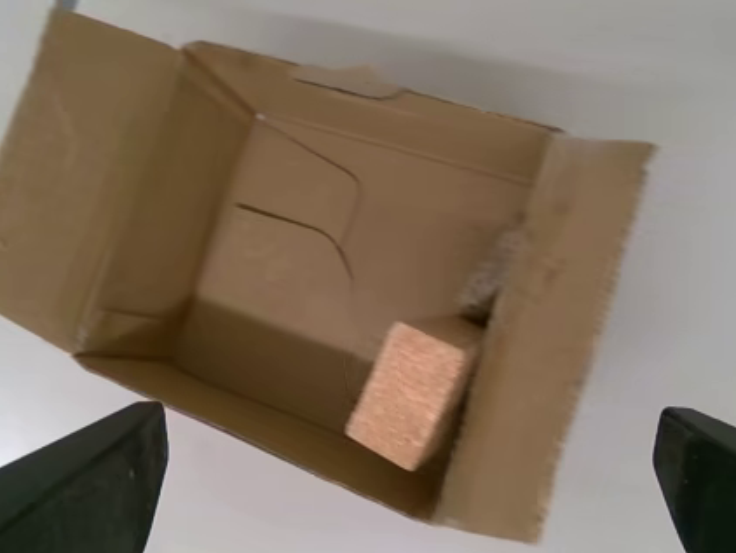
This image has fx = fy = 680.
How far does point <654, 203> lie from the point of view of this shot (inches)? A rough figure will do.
17
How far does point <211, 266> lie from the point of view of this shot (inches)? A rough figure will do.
19
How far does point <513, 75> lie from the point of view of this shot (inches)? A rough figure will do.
18
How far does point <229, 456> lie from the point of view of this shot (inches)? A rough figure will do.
19
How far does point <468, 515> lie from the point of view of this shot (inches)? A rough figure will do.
11
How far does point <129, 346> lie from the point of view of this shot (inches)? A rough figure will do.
17
